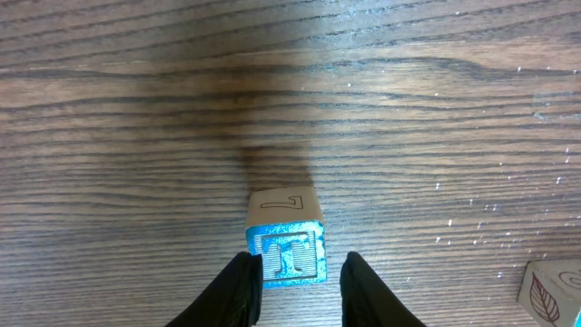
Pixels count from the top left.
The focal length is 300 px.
**Question:** Should I advise someone starting from the tan cube at (549, 296) to search to the right in the image for the blue-faced cube at (285, 227)?
**Answer:** No.

**Question:** Scanning the photo from the right edge inward, does the tan cube at (549, 296) show up later than the blue-faced cube at (285, 227)?
**Answer:** No.

